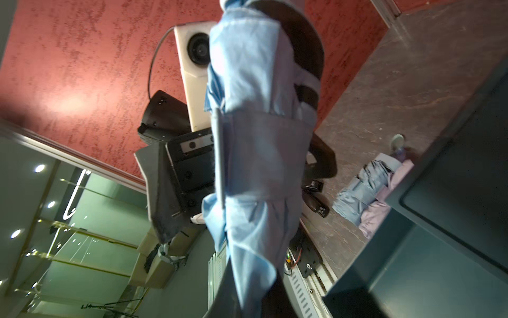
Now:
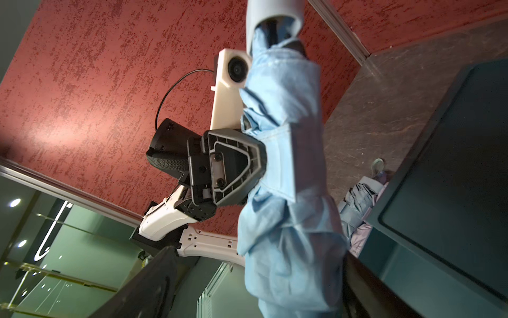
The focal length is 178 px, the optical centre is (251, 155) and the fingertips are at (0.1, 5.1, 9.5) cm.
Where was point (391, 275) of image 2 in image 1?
[405, 250]
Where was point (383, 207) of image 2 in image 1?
[406, 189]
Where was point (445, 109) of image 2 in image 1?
[497, 80]
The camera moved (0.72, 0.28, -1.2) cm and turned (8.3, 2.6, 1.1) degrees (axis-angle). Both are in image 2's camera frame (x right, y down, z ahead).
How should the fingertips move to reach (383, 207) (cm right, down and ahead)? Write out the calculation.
Match in image 1: (406, 189)
Lens distortion: small
Corrected for the turn = (406, 189) rotated by (-8.3, -2.6, -1.1) degrees = (399, 212)
Parallax in x = 399 - 383 = 16 px
Pixels from centre = 399 - 251 = 148 px
Depth = (focal length · move right - pixels from centre · move ahead) / parallax = (178 · 0.72 - 148 · (-1.2)) / 16 = (128.16 - (-177.6)) / 16 = 305.76 / 16 = 19.1 cm
Right of the camera ≈ 14.3 cm
Down from the camera ≈ 5.2 cm
Offset = (right, down, depth) - fingertips = (14.3, 5.2, 19.1) - (0.1, 5.1, 9.5) = (14.2, 0.1, 9.6) cm
Between the fingers? no
